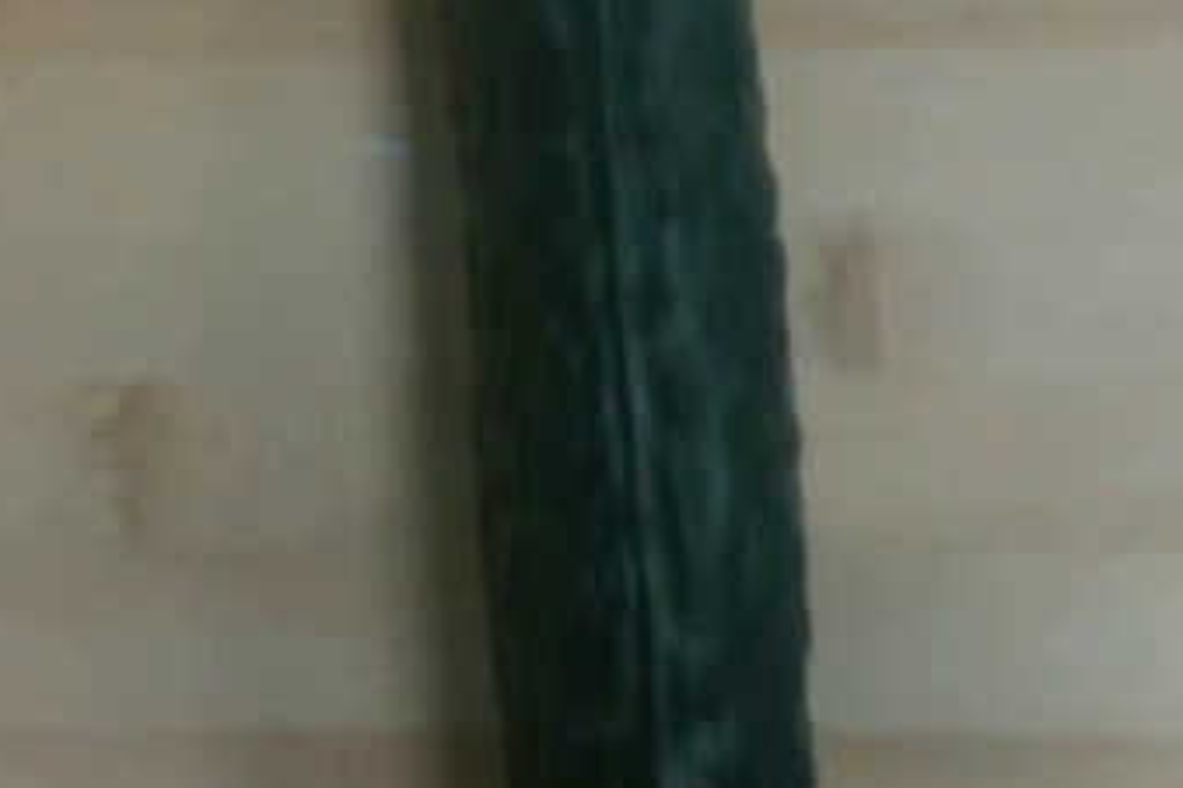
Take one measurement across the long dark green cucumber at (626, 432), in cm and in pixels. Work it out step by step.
Physical size ≈ 3.6 cm
Edge pixels: (480, 444), (791, 420)
Size in pixels = √((791 - 480)² + (444 - 420)²) = 312 px
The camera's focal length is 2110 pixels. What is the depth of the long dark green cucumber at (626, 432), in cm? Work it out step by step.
Depth = focal length · physical size / size in pixels = 2110 · 3.6 / 312 = 24.3 cm
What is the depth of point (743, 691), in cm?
22.5
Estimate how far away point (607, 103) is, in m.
0.238
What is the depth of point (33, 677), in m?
0.272
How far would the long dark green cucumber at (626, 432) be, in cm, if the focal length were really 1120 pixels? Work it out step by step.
Depth = focal length · physical size / size in pixels = 1120 · 3.6 / 312 = 12.9 cm
